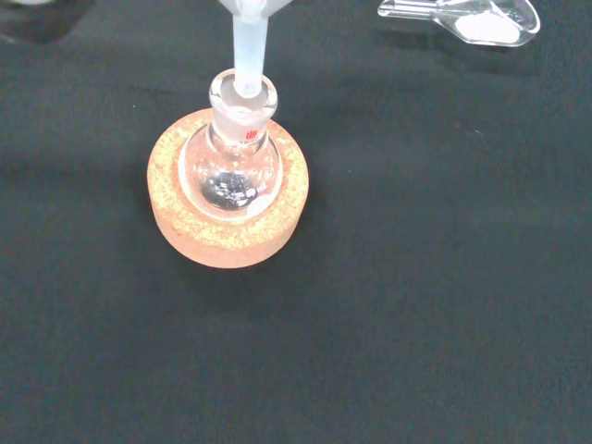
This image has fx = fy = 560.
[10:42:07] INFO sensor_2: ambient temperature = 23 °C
How far is the round-bottom flask at [232, 171] from the point at [330, 219]? Give it in centimetres. 7.4
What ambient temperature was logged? 23 °C
So how far away from us is the round-bottom flask at [232, 171] in this picture? Give it in centimetres. 25.4
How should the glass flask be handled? Gently, holding it by the neck
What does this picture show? It shows a clear glass flask resting in a cork ring on a dark surface, with a pale spout in its opening.
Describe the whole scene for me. A small glass flask sits in a round cork ring on a dark surface, with a pale funnel-like spout reaching into its neck. A clear glass or plastic piece with a narrow stem lies at the top right. Most of the dark surface is empty.
